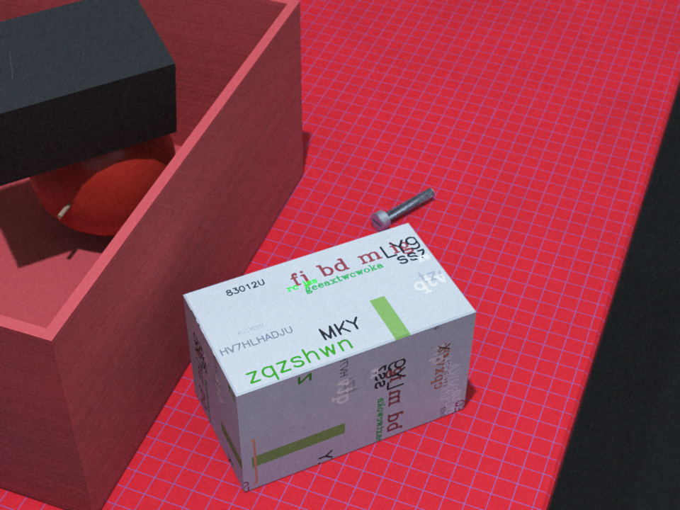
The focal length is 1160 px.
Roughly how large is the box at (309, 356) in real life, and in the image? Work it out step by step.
Actual size ≈ 14.0 cm
Edges: (198, 399), (465, 297)
Size in pixels = √((465 − 198)² + (399 − 297)²) = 286 px
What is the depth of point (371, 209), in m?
0.682
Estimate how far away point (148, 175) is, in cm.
61.4
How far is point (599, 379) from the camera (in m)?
1.721
